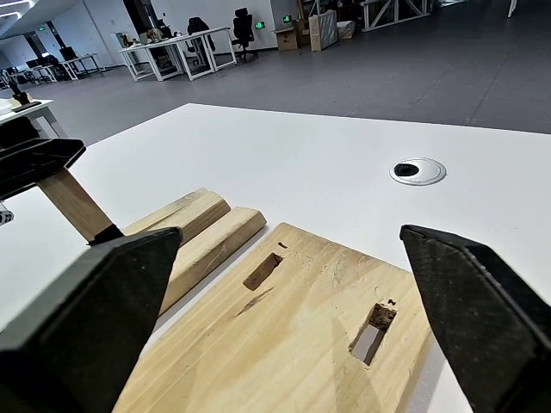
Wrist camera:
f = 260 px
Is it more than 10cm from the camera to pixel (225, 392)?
yes

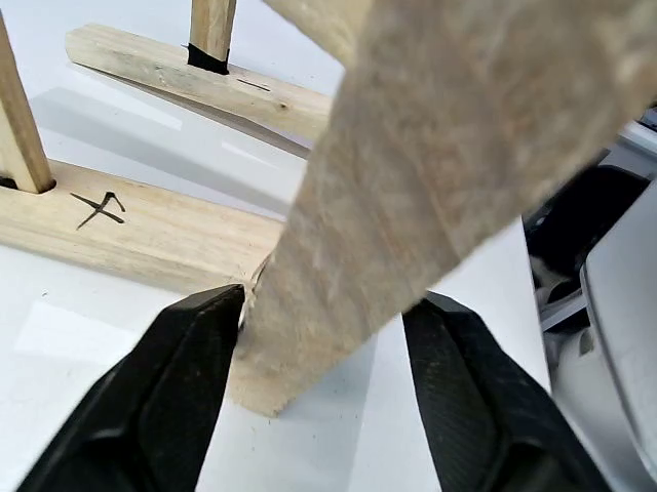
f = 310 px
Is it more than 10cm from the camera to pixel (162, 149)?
yes

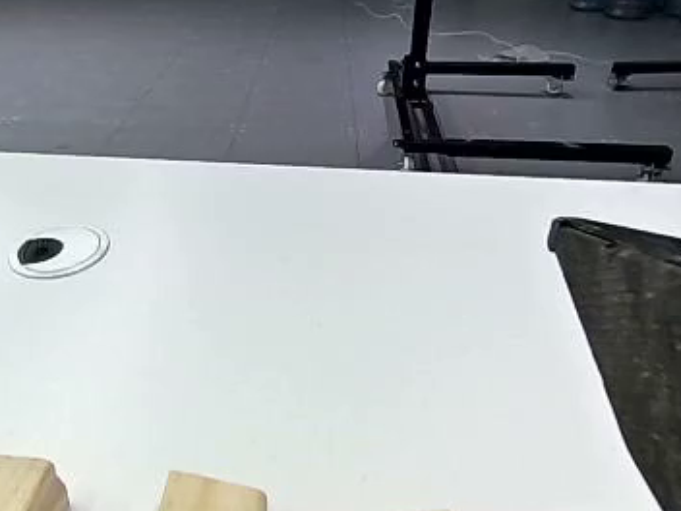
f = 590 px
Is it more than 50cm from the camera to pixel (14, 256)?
no

